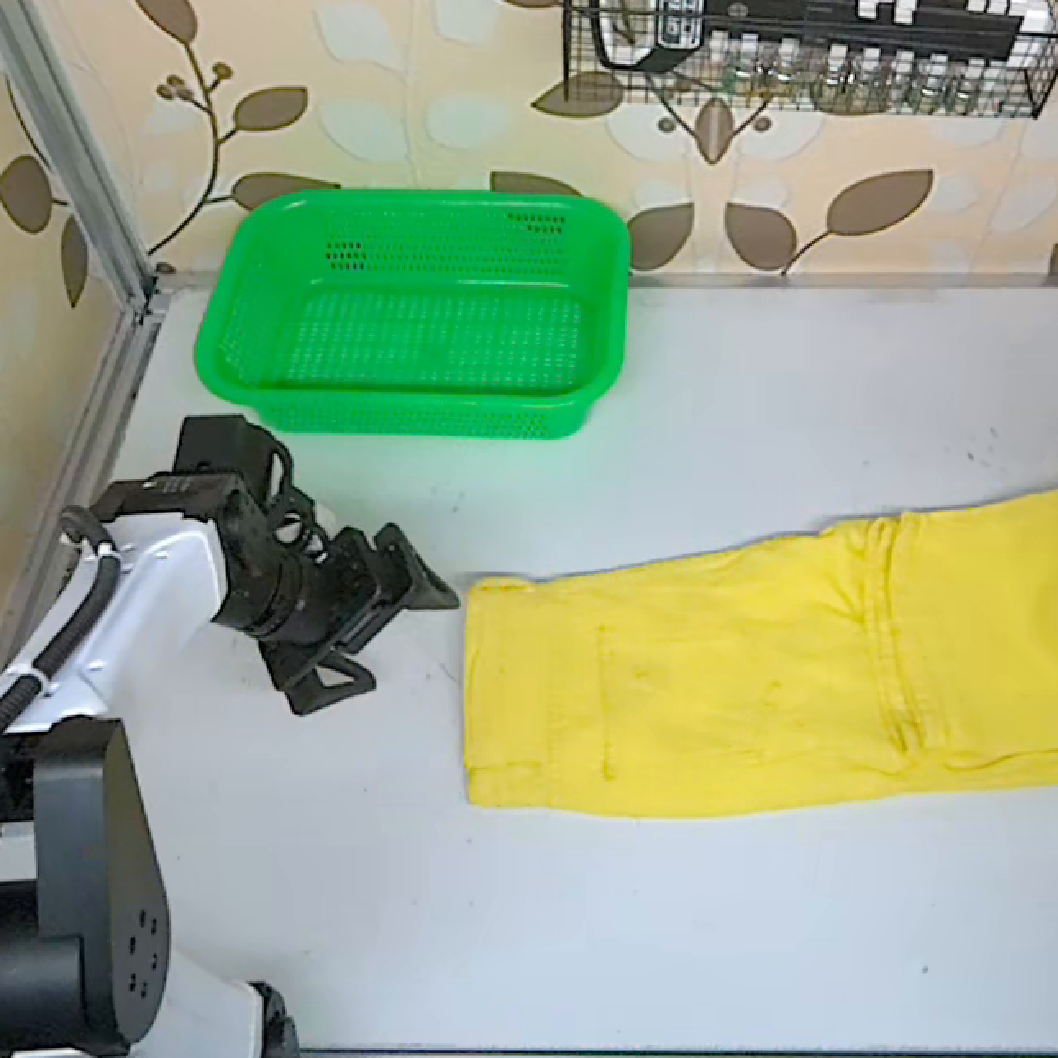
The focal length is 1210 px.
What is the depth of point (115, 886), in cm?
44.6
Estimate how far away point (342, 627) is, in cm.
77.9
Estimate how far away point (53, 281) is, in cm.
115.4
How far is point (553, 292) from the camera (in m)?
1.222
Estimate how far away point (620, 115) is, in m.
1.109
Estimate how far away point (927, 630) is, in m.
0.975
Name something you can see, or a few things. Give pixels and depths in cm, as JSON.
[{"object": "green plastic basket", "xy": [338, 310], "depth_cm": 120.5}]
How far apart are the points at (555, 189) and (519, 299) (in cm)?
11.6
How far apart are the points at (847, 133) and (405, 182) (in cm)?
42.5
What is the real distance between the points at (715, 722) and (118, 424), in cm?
63.5
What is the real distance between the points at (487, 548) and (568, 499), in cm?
8.4
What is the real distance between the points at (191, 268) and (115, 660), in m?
0.822
